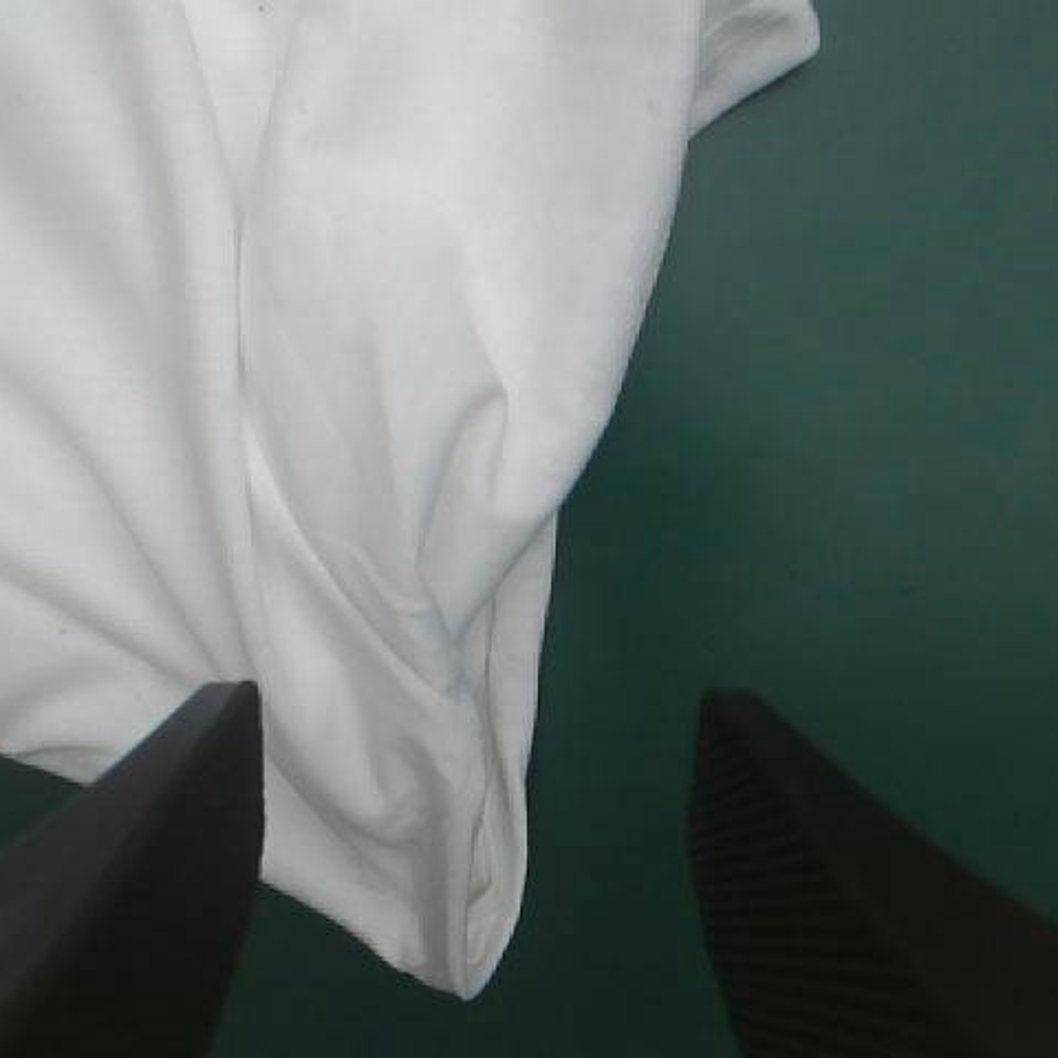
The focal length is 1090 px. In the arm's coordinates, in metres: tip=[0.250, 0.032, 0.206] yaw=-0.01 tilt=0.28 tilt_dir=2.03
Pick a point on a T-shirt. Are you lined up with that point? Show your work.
T-shirt: at (400, 662)
Spot straight below the gripper: (540, 562)
Gap right in the image ≈ -0.025 m
Gap up in the image ≈ -0.014 m
Image right, in the arm's axes = (cos(yaw), sin(yaw)) = (cos(-0.01), sin(-0.01)) = (1.000, -0.010)
Image up, in the arm's axes = (-sin(yaw), cos(yaw)) = (0.010, 1.000)
Move = gap right × image right + gap up × image up = -0.025 × (1.000, -0.010) + (-0.014) × (0.010, 1.000) = (-0.025, -0.014) m
New position = tip + move = (0.250, 0.032) + (-0.025, -0.014) = (0.225, 0.018) m
Length of the move = √((-0.025)² + (-0.014)²) = 0.029 m
Lined up (within 0.02 m)? 0.029 ≥ 0.02, so no
